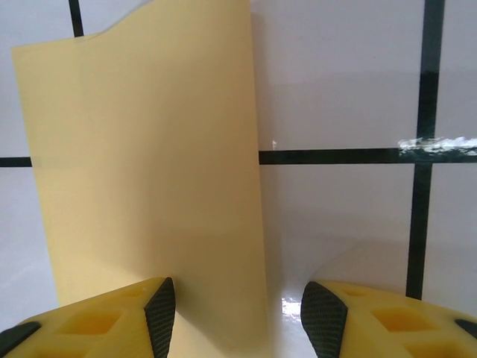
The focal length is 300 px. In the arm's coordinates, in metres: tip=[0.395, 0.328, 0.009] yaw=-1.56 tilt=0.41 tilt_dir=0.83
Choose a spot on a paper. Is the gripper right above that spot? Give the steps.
Paper: at (150, 171)
Spot straight below the gripper: (244, 290)
Gap right in the image ~ -0.031 m
Gap up in the image ~ 0.037 m
Image right, in the arm's axes = (cos(yaw), sin(yaw)) = (cos(-1.56), sin(-1.56)) = (0.011, -1.000)
Image up, in the arm's axes = (-sin(yaw), cos(yaw)) = (1.000, 0.011)
Move = gap right * image right + gap up * image up = -0.031 * (0.011, -1.000) + 0.037 * (1.000, 0.011) = (0.037, 0.031) m
Target = tip + move = (0.395, 0.328) + (0.037, 0.031) = (0.432, 0.359) m
Distance to move = sqrt(0.037**2 + 0.031**2) = 0.048 m
Lined up (within 0.02 m)? 0.048 >= 0.02, so no
